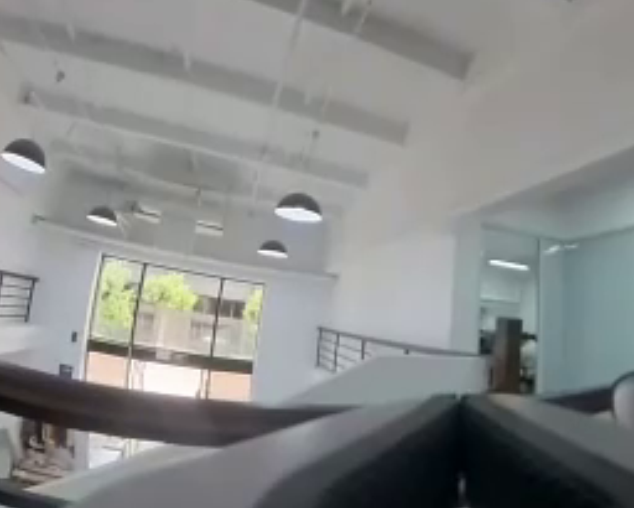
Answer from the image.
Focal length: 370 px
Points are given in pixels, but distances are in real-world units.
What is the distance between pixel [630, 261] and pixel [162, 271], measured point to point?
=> Approx. 6.44 m
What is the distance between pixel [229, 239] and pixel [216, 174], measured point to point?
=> Approx. 1.00 m
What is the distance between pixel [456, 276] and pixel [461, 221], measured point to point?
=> Approx. 0.54 m
